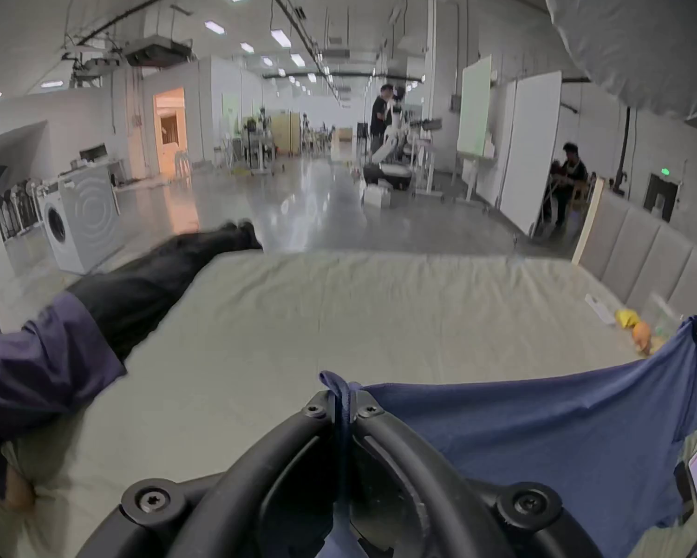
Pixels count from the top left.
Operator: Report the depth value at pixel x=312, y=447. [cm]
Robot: 7.2
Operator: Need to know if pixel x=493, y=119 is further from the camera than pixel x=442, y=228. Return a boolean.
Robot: true
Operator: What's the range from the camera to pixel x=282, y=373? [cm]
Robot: 45.6
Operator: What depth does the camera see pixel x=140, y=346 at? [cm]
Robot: 46.4
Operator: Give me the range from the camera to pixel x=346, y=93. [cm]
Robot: 573.8
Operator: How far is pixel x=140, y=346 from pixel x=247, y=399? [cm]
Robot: 30.8
